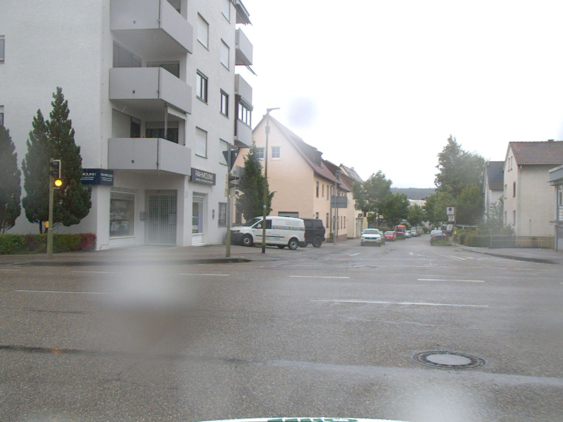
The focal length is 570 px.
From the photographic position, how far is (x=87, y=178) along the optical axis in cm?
2245

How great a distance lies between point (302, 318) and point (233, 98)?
27.9 meters

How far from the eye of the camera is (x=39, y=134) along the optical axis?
819 inches

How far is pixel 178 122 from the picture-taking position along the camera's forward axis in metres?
26.7

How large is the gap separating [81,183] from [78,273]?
23.5 feet

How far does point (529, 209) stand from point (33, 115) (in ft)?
156

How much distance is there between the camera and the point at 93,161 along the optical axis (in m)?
22.6

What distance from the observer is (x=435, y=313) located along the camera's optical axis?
8340 millimetres

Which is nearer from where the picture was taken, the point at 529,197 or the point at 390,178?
the point at 529,197

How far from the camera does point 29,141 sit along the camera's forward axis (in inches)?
910

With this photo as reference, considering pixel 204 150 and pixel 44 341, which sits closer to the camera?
pixel 44 341

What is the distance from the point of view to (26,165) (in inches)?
819

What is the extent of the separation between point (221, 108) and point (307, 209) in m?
21.1

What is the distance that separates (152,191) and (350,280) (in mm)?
16573

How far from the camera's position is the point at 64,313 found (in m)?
8.77

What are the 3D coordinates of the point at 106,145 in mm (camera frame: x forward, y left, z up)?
(23024, 7110, 2519)

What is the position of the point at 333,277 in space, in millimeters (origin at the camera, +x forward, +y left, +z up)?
(12917, -1182, -1451)

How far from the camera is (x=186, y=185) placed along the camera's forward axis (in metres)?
26.7

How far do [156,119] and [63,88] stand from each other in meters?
4.97

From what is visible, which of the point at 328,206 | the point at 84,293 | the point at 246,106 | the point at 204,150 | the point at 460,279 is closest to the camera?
the point at 84,293

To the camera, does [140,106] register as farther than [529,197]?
No

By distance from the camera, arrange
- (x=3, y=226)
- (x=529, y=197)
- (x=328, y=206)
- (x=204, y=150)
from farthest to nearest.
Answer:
1. (x=328, y=206)
2. (x=529, y=197)
3. (x=204, y=150)
4. (x=3, y=226)

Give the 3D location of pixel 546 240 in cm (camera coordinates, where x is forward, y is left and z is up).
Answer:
(5531, -2581, -269)
